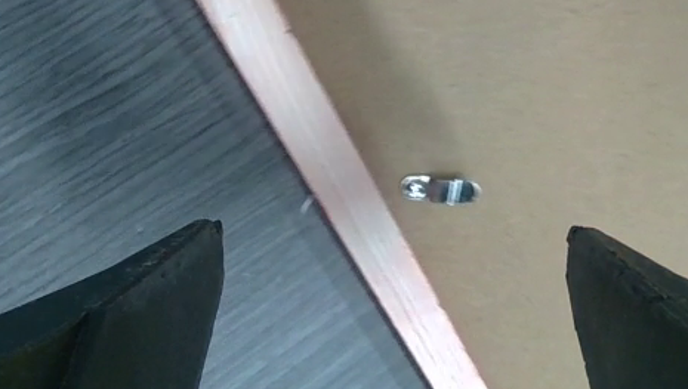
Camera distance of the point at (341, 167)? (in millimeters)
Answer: 180
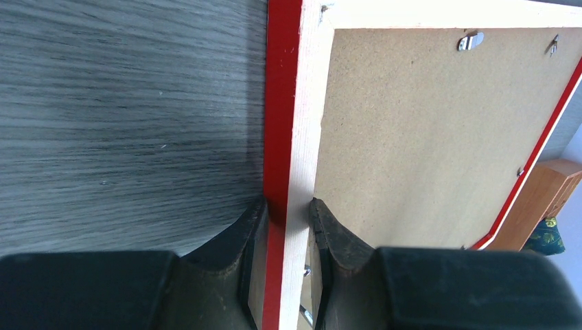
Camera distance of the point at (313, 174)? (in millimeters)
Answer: 143
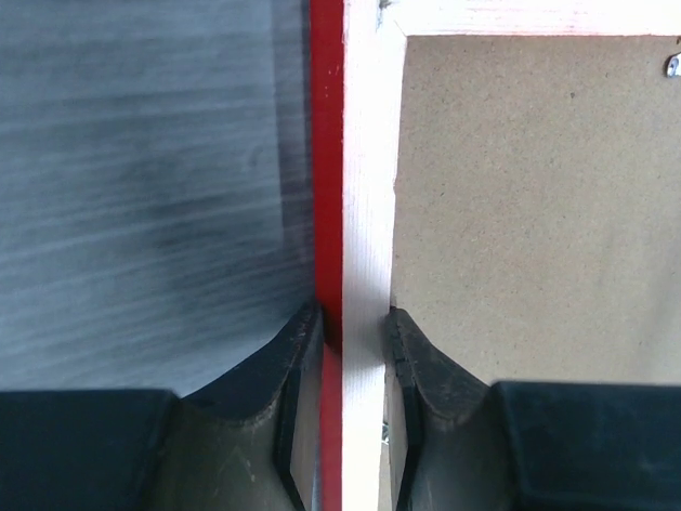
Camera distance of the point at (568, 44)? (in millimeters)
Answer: 141
